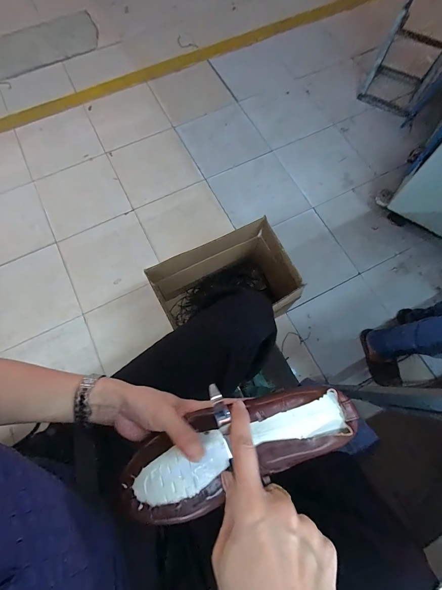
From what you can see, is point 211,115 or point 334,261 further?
point 211,115

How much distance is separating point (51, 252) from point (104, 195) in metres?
0.394

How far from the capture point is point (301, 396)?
0.973ft

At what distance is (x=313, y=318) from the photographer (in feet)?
4.106

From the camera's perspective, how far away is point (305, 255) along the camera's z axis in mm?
1362

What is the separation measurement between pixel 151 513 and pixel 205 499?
2.12 inches

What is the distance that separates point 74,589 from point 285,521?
13.7 centimetres

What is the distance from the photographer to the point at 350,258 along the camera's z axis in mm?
1320

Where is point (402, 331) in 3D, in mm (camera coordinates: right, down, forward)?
(604, 122, 939)

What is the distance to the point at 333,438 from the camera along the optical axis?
0.921 ft

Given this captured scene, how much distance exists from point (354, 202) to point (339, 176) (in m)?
0.178

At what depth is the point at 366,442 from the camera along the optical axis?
2.792 feet

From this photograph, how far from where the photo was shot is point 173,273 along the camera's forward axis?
1.049 metres

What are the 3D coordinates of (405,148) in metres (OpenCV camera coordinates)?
(1.067, -0.848, 1.626)

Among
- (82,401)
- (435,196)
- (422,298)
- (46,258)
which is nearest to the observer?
(82,401)

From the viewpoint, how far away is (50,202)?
1450 mm

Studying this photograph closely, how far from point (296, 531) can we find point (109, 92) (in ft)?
7.014

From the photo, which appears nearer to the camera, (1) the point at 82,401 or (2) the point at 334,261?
(1) the point at 82,401

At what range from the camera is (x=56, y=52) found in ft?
5.843

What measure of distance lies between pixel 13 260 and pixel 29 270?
0.101m

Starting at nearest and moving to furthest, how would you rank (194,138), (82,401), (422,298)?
(82,401) → (422,298) → (194,138)

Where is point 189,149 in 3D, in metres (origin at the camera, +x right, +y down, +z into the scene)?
(-0.169, -0.782, 1.509)

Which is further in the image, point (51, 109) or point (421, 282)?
point (51, 109)
